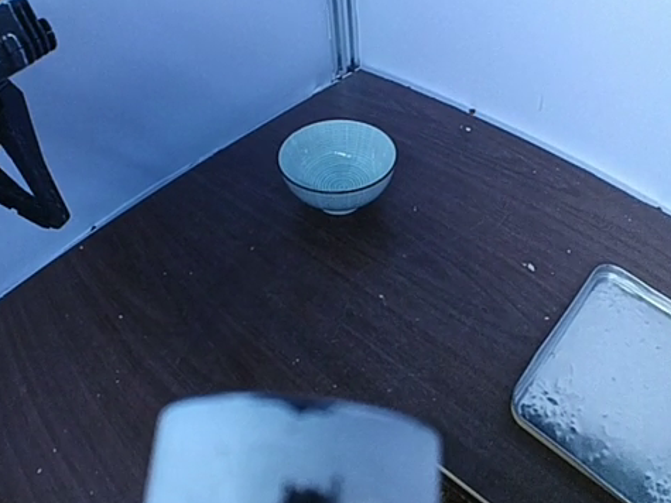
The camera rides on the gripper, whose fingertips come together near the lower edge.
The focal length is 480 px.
1. In this picture, the tray at (625, 390) is left of the gripper or right?
right
2. Which way is the pale blue bowl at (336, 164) from the gripper, left or right?
right
3. How far is the tray at (625, 390) from where the picture was taken?
29.6 cm
